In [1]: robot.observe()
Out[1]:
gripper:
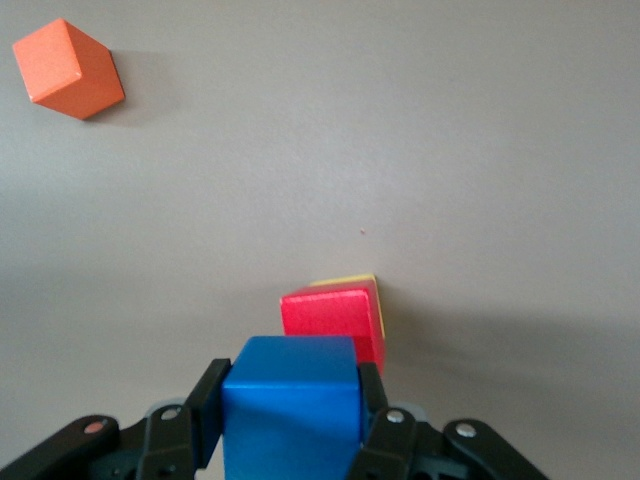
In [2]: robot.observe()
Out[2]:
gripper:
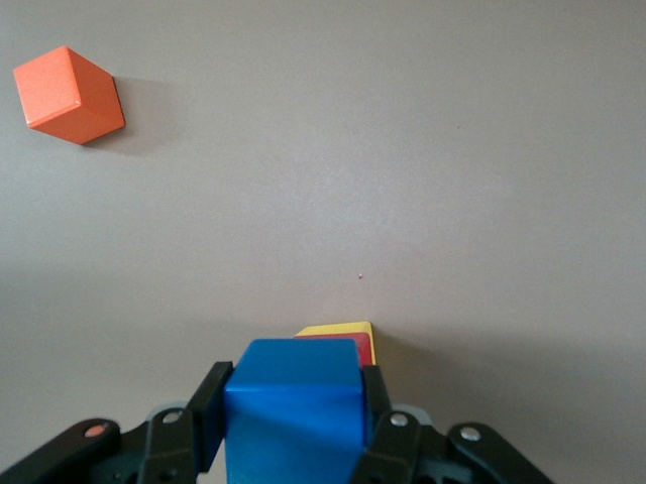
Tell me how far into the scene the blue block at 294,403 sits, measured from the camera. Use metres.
0.136 metres.
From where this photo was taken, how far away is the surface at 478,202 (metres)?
0.276 metres.
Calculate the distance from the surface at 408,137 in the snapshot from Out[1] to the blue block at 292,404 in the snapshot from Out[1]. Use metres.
0.219 metres.
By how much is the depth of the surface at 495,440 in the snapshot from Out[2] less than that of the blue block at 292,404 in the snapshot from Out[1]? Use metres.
0.033 metres.
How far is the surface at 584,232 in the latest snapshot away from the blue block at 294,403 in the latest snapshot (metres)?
0.235 metres.
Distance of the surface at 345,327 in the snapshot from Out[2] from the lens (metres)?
0.281 metres.
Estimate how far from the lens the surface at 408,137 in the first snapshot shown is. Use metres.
0.291 metres.
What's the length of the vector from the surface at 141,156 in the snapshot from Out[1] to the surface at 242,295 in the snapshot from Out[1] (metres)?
0.151 metres.
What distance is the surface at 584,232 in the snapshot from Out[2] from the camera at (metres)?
0.263 metres.
